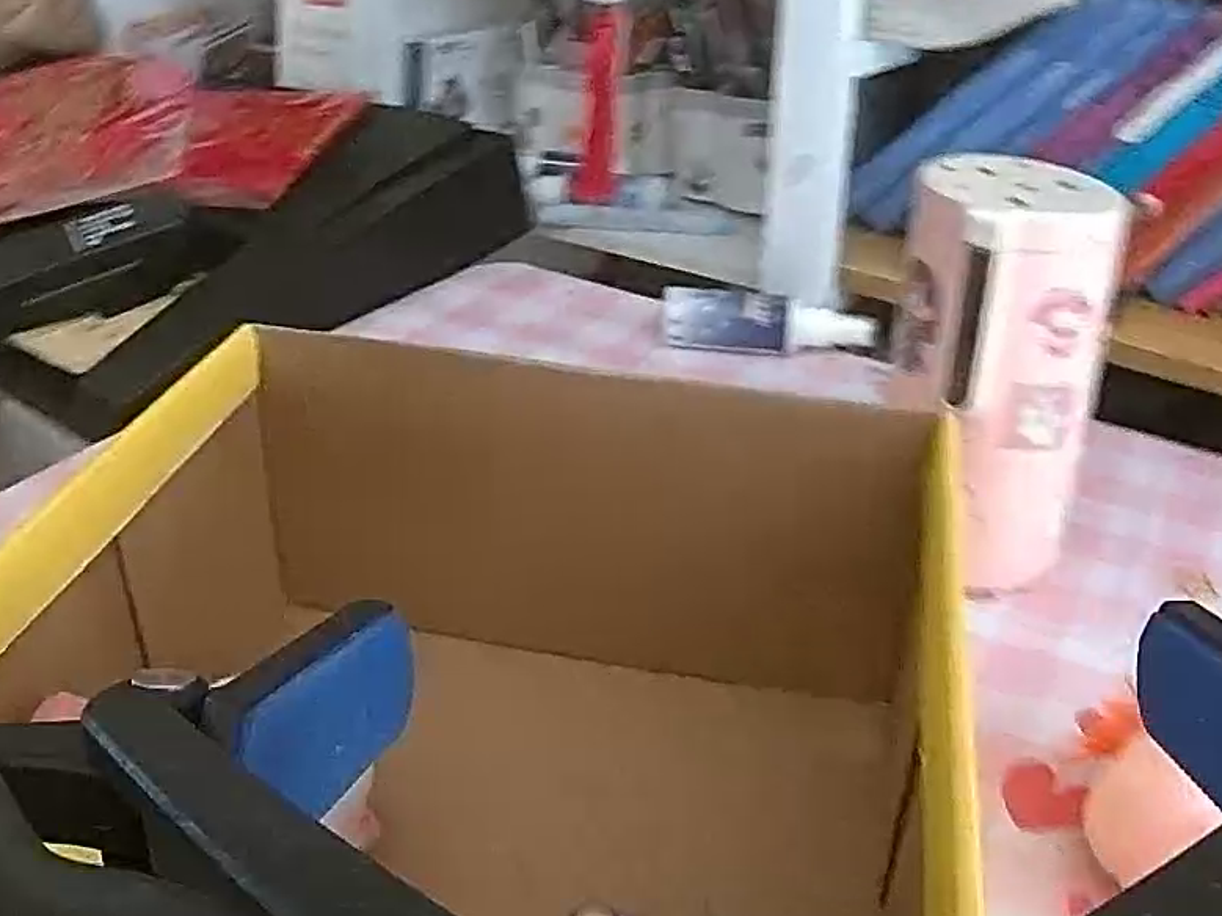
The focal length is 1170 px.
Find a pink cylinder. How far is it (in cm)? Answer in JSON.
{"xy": [1015, 245], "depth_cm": 41.1}
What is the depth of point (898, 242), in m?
0.731
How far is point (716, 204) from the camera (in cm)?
88.4
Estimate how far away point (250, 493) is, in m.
0.377
